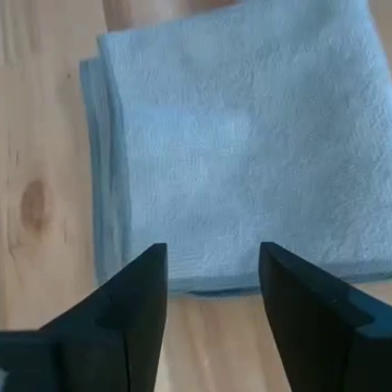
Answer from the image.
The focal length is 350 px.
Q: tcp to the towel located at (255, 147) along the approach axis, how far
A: approx. 8.5 cm
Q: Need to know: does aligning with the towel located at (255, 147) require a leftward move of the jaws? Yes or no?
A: no
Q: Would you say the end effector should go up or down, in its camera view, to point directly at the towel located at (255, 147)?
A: up
